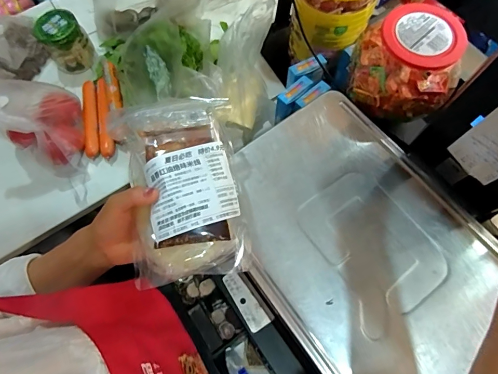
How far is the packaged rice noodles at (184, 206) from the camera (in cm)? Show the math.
Edge pixels: (165, 100), (199, 274)
Real span ≈ 17.9 cm
Apparent span = √((199 - 165)² + (274 - 100)²) = 177 px
Focal length ≈ 360 px
Depth = focal length × real span / apparent span = 360 × 17.9 / 177 = 36.4 cm
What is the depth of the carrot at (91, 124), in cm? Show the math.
Edge pixels: (89, 80), (92, 158)
Real span ≈ 15.8 cm
Apparent span = √((92 - 89)² + (158 - 80)²) = 78 px
Depth = focal length × real span / apparent span = 360 × 15.8 / 78 = 72.9 cm
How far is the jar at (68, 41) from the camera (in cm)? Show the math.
Edge pixels: (44, 12), (86, 70)
Real span ≈ 15.3 cm
Apparent span = √((86 - 44)² + (70 - 12)²) = 72 px
Depth = focal length × real span / apparent span = 360 × 15.3 / 72 = 76.5 cm
